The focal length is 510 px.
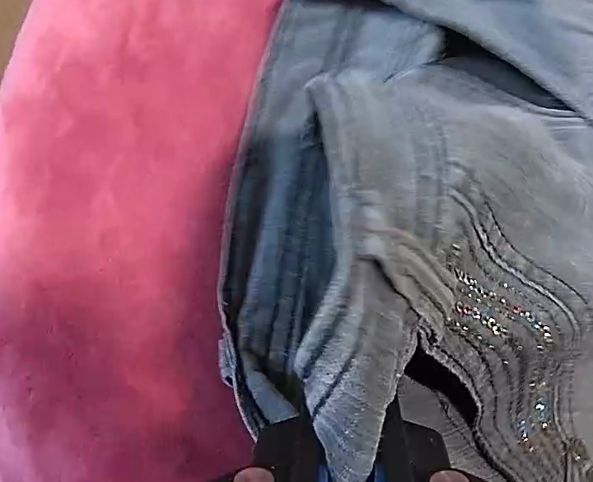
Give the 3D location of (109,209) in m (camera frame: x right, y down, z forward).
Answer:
(-0.063, -0.010, 0.161)

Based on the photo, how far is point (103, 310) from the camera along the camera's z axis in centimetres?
15.1

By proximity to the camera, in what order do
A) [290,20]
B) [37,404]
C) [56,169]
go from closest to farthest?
[37,404]
[56,169]
[290,20]

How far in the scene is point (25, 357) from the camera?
13.9cm

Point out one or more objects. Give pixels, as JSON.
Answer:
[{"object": "jeans", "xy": [499, 201]}]

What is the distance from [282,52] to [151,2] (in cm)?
6.2

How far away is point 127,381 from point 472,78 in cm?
19.6

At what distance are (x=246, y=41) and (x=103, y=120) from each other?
0.222 ft

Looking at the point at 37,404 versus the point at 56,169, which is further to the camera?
the point at 56,169

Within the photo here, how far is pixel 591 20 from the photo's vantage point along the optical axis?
10.94 inches

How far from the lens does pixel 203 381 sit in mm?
153

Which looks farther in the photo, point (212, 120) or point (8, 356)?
point (212, 120)

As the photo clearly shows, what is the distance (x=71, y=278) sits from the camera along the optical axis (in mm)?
151

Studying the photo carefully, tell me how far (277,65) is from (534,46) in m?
0.154

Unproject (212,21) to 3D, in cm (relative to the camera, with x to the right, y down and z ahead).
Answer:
(-3.7, -9.1, 19.6)

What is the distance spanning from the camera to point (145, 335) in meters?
0.153

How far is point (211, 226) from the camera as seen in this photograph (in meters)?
0.170

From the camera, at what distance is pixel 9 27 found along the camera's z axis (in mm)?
628
